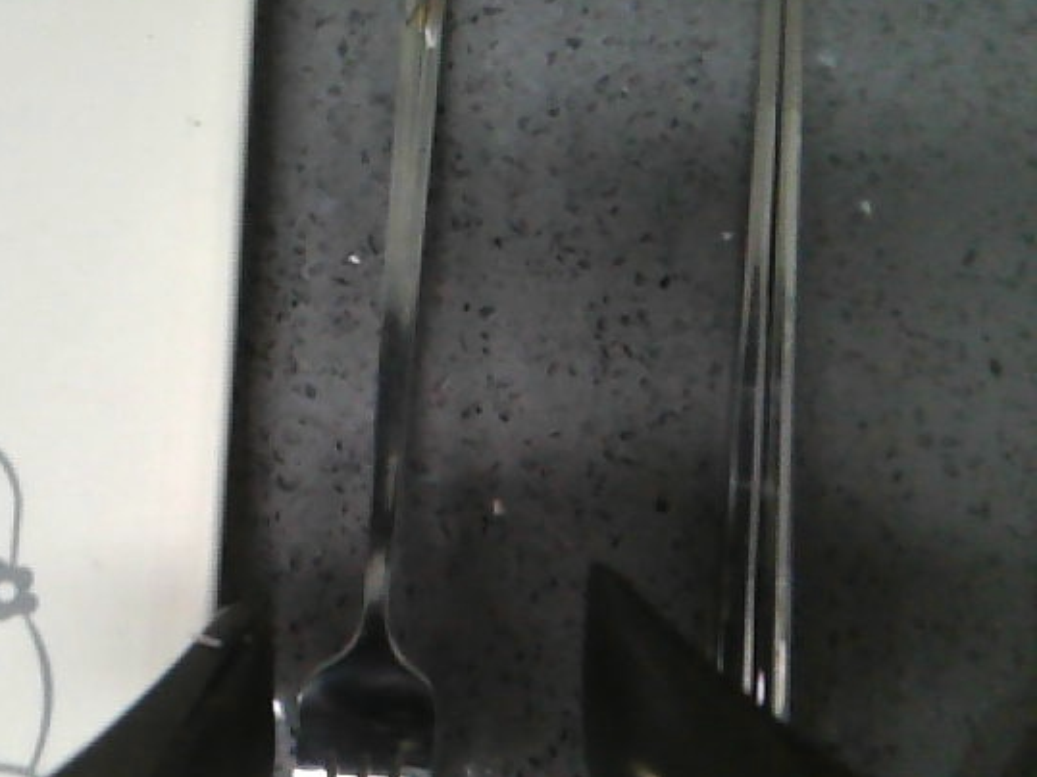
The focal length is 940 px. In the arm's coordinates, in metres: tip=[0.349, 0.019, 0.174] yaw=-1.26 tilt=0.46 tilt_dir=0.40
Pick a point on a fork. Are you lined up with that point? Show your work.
Fork: at (364, 770)
Where the gripper would land: (451, 615)
Error right in the picture ≈ -0.015 m
Error up in the picture ≈ -0.025 m
Picture right, in the arm's axes = (cos(yaw), sin(yaw)) = (cos(-1.26), sin(-1.26)) = (0.306, -0.952)
Picture up, in the arm's axes = (-sin(yaw), cos(yaw)) = (0.952, 0.306)
Move = error right × picture right + error up × picture up = -0.015 × (0.306, -0.952) + (-0.025) × (0.952, 0.306) = (-0.028, 0.007) m
Goal = tip + move = (0.349, 0.019) + (-0.028, 0.007) = (0.321, 0.026) m
Length of the move = √((-0.028)² + 0.007²) = 0.029 m
Lined up (within 0.02 m)? 0.029 ≥ 0.02, so no
